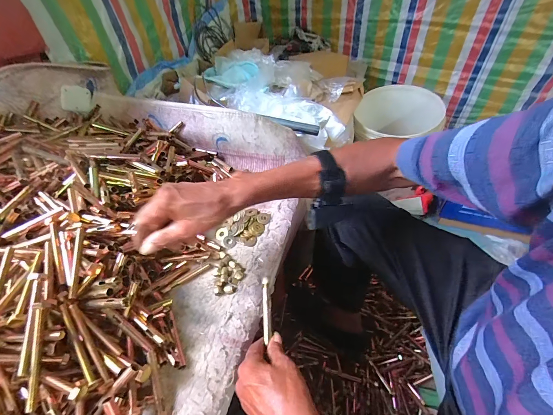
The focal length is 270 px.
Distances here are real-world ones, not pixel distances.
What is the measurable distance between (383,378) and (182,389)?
61.8cm

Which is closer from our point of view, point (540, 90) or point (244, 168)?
point (244, 168)

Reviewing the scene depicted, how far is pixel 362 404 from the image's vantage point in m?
0.701

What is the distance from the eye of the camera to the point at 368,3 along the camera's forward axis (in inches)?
42.45

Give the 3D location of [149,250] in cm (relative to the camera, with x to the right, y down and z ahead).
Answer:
(-16.0, 5.3, 34.0)

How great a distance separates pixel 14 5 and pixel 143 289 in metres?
0.610

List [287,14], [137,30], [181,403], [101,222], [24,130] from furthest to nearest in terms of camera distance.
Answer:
1. [287,14]
2. [137,30]
3. [24,130]
4. [101,222]
5. [181,403]

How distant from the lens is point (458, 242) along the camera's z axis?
0.501 meters

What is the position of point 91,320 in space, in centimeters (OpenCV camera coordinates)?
(-24.5, 14.9, 35.8)

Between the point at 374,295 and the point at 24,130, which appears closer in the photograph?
the point at 24,130

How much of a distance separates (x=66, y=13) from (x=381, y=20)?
3.332 ft

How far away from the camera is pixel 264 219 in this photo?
52.6 centimetres

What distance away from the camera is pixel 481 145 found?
269 millimetres

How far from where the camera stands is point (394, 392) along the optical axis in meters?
0.728

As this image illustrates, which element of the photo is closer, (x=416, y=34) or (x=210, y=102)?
(x=210, y=102)

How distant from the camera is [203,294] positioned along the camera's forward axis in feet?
1.442

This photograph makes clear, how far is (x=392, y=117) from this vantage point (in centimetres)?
118.1

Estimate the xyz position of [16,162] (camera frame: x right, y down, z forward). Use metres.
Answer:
(-0.444, -0.076, 0.462)

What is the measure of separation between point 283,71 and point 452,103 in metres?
0.749

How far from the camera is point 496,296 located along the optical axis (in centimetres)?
33.9

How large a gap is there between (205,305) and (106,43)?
0.750 metres

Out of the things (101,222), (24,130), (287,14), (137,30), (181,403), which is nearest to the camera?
(181,403)

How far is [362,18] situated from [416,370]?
4.177 feet
